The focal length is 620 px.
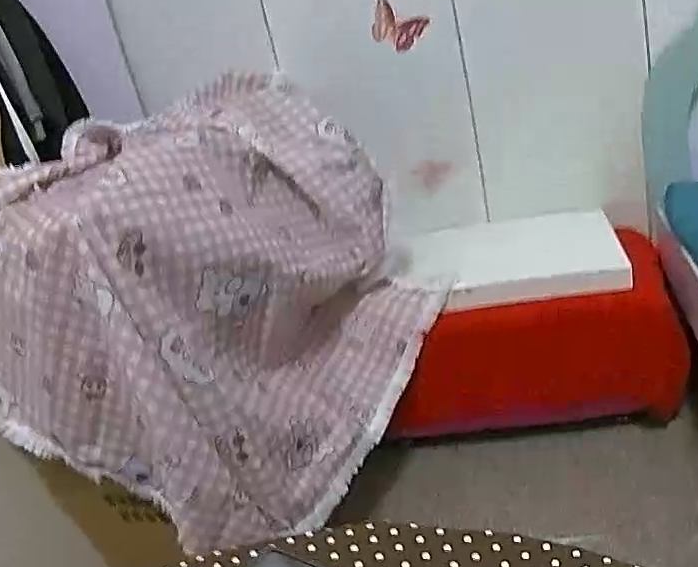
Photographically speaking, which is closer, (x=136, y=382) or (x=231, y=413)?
(x=136, y=382)

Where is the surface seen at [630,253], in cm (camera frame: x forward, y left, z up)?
(122.7, -59.3, 8.3)

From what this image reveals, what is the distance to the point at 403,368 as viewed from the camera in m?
1.17

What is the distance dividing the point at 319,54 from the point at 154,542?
105.4cm

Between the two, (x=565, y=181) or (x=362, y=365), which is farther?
(x=565, y=181)

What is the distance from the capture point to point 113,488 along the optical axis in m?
0.99

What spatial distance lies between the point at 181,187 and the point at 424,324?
1.773 feet

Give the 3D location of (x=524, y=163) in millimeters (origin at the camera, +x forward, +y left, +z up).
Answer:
(1348, -386, 282)

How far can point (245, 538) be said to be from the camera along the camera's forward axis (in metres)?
0.86

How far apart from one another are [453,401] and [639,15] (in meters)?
0.93

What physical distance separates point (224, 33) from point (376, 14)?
13.32 inches

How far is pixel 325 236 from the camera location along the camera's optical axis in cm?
111.4

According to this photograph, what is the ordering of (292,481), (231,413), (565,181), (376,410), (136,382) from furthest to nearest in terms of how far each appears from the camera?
(565,181), (376,410), (292,481), (231,413), (136,382)

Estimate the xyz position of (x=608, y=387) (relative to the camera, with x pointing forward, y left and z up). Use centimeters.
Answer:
(116.9, -52.8, -20.0)

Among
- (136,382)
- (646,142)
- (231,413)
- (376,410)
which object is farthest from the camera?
(646,142)

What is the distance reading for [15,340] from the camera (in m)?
0.82

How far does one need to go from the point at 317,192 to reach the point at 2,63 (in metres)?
0.76

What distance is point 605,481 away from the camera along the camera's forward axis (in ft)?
3.71

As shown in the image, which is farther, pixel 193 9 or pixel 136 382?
pixel 193 9

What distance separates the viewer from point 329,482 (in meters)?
0.99

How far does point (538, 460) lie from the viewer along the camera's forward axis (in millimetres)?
1234

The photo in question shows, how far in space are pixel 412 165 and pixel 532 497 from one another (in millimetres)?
777

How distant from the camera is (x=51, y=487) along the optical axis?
3.514 ft
